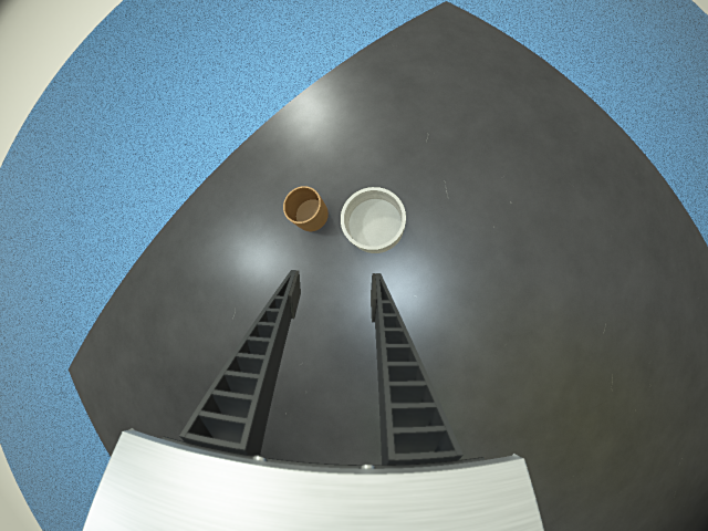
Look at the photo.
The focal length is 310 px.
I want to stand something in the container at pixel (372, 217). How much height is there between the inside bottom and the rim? Approx. 2 centimetres
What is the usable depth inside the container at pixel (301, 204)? Approx. 3 centimetres
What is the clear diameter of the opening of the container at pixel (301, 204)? Approx. 3 centimetres
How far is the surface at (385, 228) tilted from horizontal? Approx. 0°
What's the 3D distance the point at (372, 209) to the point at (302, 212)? Approx. 7 centimetres
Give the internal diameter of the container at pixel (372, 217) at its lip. Approx. 5 centimetres
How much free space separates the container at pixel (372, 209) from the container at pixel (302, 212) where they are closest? Approx. 2 centimetres
